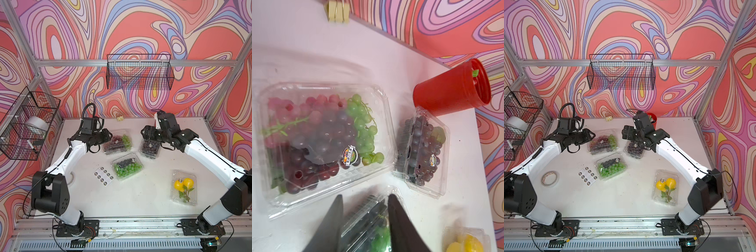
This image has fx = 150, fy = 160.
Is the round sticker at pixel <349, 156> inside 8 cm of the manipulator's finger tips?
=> Nope
